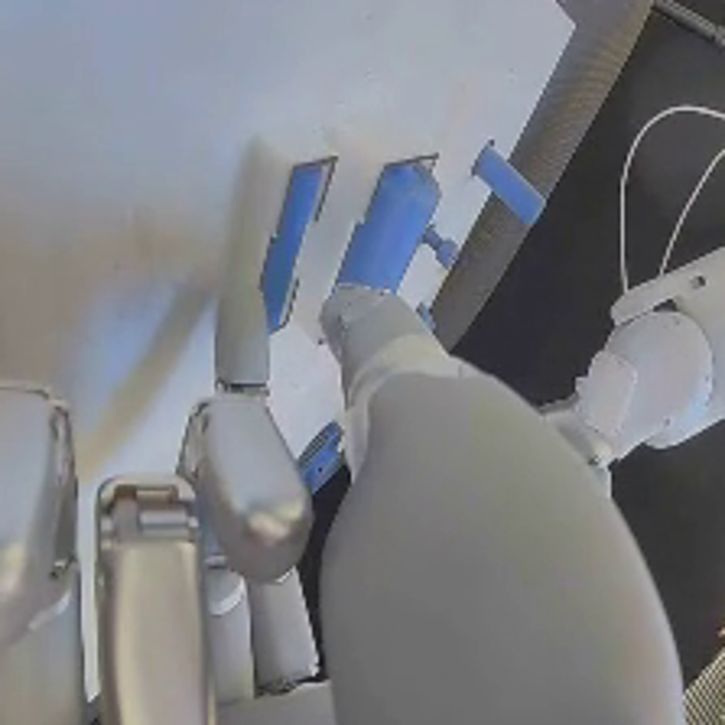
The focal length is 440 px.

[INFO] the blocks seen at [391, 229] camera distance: 6 in
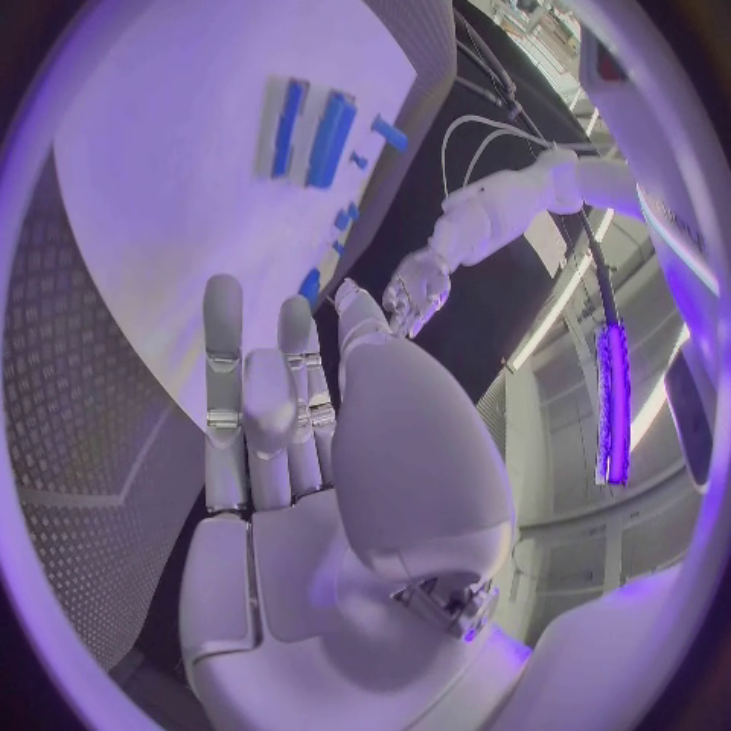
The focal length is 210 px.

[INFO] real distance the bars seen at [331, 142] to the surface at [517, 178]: 16 in
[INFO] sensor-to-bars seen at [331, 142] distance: 4 in
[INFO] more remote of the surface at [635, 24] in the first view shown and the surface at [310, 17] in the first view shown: the surface at [635, 24] in the first view shown
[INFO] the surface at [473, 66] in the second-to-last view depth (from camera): 7 in
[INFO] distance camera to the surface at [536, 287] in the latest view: 35 in
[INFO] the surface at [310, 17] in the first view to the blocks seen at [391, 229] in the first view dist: 2 in
